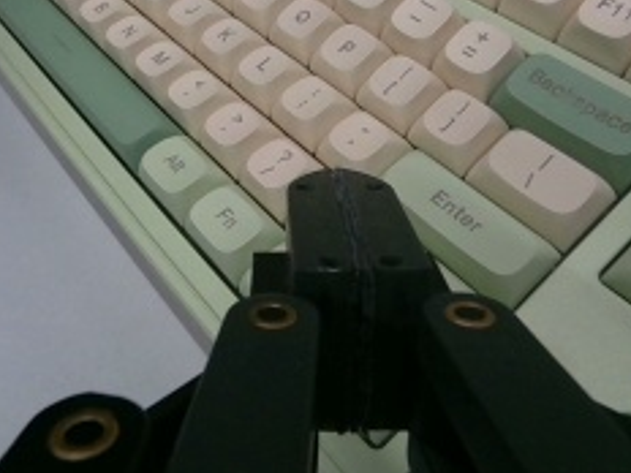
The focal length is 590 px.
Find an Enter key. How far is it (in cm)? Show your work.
Pixel: (461, 216)
Edges: (385, 174), (535, 282)
Apparent span = √((535 − 385)² + (282 − 174)²) = 185 px
True span ≈ 4.0 cm
Depth = focal length × true span / apparent span = 590 × 4.0 / 185 = 12.8 cm
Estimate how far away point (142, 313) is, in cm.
16.5
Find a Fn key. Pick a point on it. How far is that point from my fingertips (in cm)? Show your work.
Where the fingertips would meet: at (328, 213), depth ≈ 11.2 cm
Fn key: at (229, 221), depth ≈ 14.3 cm
Forward = object depth − fingertip depth = 14.3 − 11.2 = 3.1 cm
Right of the fingertips ≈ -2.1 cm
Down from the fingertips ≈ 0.4 cm
Straight-line distance = √(forward² + right² + down²) = √(3.1² + (-2.1)² + 0.4²) = 3.8 cm
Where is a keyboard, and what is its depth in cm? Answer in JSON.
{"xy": [276, 17], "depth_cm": 17.9}
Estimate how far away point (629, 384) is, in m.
0.11
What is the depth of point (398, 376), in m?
0.08
